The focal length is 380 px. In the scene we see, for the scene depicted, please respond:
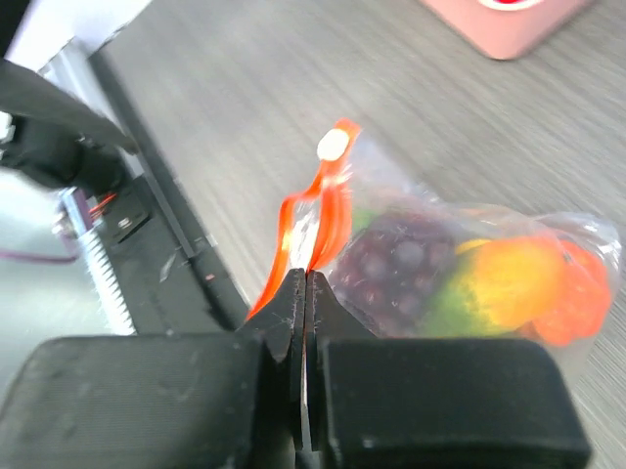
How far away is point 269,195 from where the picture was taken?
44.2 cm

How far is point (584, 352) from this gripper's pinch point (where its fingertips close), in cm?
28.0

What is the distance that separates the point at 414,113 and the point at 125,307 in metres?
0.412

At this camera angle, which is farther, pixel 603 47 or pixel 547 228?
pixel 603 47

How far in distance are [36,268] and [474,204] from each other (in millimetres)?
596

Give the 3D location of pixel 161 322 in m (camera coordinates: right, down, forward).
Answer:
(-0.181, 0.105, 0.452)

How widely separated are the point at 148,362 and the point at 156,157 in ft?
1.783

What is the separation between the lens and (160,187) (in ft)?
1.681

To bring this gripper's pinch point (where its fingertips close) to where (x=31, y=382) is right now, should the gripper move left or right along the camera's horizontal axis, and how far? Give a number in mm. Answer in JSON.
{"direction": "left", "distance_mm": 21}

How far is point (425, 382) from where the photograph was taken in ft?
0.107

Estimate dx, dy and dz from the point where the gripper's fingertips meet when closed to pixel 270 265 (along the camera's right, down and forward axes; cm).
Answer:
(-4.5, 1.6, 27.1)

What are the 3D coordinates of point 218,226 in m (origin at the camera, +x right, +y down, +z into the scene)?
(-0.115, -0.009, 0.458)

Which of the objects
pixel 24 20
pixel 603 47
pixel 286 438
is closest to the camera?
pixel 286 438

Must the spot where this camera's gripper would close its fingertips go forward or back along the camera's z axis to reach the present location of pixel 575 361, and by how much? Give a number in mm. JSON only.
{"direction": "forward", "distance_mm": 156}

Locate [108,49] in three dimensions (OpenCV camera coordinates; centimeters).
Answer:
(-33.7, -30.2, 61.9)

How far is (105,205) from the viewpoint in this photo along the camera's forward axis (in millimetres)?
525

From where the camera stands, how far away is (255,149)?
1.522 ft

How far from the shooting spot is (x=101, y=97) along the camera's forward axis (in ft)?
1.937

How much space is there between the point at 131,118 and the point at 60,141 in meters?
0.149

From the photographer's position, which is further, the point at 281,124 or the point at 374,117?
the point at 281,124

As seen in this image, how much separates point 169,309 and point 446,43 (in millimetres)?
432

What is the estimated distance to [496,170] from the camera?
1.182 ft

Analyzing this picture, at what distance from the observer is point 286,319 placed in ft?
0.309

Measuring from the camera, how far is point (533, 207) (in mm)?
341

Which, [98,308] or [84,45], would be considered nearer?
[98,308]

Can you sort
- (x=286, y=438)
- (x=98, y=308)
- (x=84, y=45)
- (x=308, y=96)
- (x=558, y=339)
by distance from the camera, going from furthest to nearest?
(x=84, y=45) → (x=98, y=308) → (x=308, y=96) → (x=558, y=339) → (x=286, y=438)

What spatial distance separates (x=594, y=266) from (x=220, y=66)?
1.584 ft
